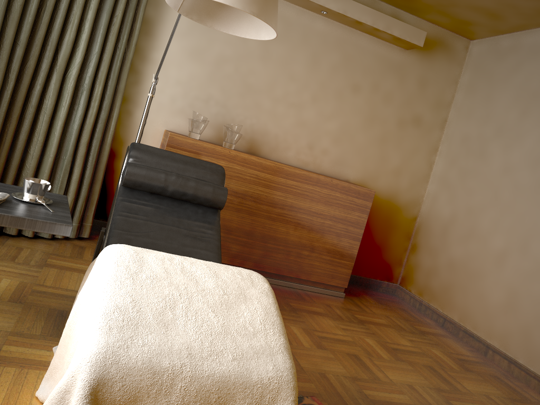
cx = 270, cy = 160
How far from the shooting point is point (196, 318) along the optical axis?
138cm

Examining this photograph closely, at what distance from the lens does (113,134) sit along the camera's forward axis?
3.27 m

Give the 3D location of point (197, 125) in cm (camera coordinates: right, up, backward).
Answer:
(-52, 25, -333)

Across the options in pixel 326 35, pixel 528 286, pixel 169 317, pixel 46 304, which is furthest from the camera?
pixel 326 35

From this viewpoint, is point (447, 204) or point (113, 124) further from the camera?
point (447, 204)

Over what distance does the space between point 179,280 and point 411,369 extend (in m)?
1.78

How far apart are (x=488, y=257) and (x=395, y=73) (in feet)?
5.63

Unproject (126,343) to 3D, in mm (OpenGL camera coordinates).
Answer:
(-375, -477, -1215)

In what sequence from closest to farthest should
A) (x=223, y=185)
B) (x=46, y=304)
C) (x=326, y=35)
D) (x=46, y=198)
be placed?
(x=46, y=198)
(x=46, y=304)
(x=223, y=185)
(x=326, y=35)

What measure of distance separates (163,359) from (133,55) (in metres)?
2.50

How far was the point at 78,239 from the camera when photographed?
3.24m

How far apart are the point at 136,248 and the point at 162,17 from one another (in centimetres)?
236

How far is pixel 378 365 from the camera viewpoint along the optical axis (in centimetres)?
257

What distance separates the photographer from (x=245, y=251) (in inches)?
135

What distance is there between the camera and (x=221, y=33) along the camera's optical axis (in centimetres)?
365

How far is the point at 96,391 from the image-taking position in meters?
1.12

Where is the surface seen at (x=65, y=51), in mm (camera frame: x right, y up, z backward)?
(-1252, 667, -2846)

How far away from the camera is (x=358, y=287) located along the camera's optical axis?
4.22 metres

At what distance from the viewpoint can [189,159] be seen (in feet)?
8.93

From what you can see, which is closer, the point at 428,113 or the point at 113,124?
the point at 113,124

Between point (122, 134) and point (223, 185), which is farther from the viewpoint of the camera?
point (122, 134)

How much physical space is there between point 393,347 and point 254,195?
1.37 m

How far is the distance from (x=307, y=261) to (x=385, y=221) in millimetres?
1052
